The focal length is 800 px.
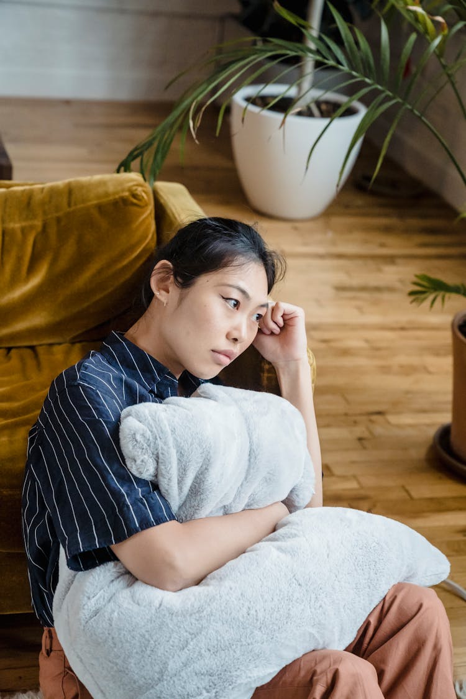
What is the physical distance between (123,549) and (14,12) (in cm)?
455

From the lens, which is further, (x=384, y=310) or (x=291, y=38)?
(x=291, y=38)

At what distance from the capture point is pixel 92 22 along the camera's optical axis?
4.91 m

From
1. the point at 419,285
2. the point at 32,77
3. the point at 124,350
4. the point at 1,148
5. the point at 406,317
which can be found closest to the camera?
the point at 124,350

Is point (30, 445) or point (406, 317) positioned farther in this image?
point (406, 317)

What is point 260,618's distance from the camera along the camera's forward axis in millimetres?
1019

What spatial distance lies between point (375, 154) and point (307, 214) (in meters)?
1.20

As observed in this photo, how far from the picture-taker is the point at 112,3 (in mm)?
4867

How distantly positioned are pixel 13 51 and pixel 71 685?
4.51 m

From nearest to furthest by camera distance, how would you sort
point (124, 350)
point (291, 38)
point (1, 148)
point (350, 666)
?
point (350, 666) → point (124, 350) → point (1, 148) → point (291, 38)

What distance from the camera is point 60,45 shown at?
194 inches

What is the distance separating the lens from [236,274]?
47.2 inches

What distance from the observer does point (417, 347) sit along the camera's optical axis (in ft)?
9.37

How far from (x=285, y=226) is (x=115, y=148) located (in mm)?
1167

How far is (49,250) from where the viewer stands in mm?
1744

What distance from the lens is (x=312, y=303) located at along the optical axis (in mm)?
3045

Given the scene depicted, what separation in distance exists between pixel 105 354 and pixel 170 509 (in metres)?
0.29

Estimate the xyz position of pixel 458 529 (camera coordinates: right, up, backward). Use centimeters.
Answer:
(58, -46, -203)

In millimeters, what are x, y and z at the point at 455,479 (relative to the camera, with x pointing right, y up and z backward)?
(621, -365, -2223)

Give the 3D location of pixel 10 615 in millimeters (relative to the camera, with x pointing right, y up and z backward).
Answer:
(-450, -538, -1607)

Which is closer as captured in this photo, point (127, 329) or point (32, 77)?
point (127, 329)

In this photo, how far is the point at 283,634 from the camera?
1.03 meters

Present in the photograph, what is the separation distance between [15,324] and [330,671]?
1.07 meters
